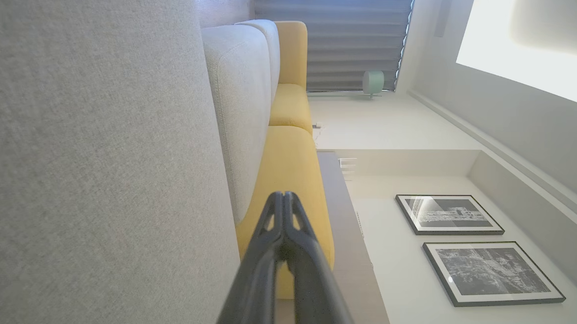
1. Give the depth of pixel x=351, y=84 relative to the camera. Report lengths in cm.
345.3 centimeters.
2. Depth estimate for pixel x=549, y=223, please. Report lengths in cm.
128.0 centimeters.
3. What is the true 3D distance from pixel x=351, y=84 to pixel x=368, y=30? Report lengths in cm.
67.1 centimeters.
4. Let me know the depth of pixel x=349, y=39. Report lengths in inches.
128.2 inches.
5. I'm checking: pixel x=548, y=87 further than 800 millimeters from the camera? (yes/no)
Yes.
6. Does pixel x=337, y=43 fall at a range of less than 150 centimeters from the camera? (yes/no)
No.
